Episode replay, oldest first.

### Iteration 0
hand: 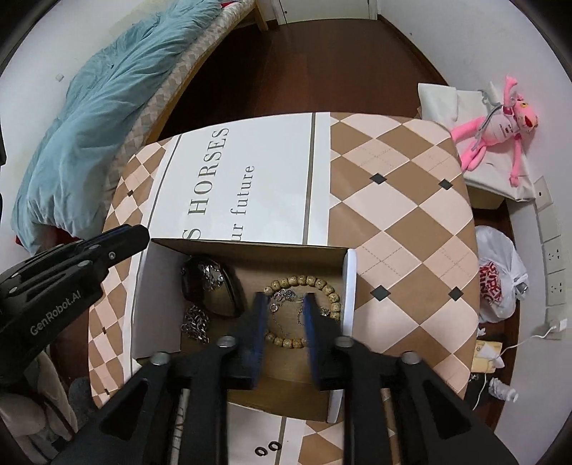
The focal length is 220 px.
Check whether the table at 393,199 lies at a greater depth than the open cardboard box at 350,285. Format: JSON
{"value": true}

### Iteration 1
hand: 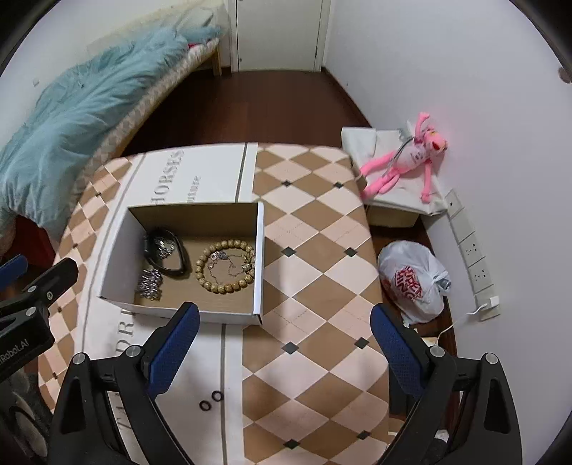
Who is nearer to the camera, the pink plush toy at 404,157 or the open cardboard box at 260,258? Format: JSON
{"value": "open cardboard box"}
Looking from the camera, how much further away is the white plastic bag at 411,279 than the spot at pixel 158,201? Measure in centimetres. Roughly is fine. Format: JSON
{"value_cm": 23}
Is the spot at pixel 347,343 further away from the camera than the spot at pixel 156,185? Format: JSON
{"value": false}
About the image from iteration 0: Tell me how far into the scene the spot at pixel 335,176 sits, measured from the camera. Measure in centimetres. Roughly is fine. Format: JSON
{"value_cm": 23}
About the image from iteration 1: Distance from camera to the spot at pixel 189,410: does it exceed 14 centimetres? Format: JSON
{"value": true}
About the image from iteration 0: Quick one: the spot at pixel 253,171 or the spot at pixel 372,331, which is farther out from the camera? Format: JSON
{"value": "spot at pixel 253,171"}
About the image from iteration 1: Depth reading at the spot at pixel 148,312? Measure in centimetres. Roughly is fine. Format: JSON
{"value_cm": 21}
